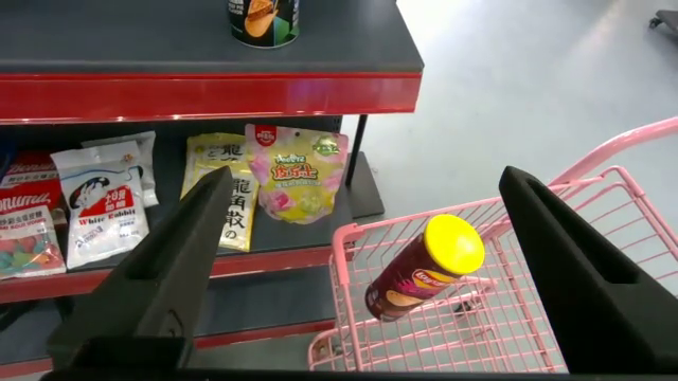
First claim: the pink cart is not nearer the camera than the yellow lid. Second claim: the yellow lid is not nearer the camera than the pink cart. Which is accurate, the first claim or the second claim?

the first claim

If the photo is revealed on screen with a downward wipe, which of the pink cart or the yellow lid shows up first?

the yellow lid

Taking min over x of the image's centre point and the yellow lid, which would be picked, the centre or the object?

the centre

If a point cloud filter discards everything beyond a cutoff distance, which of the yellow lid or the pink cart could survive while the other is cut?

the yellow lid

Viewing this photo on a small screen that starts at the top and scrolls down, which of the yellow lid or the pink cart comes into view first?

the yellow lid

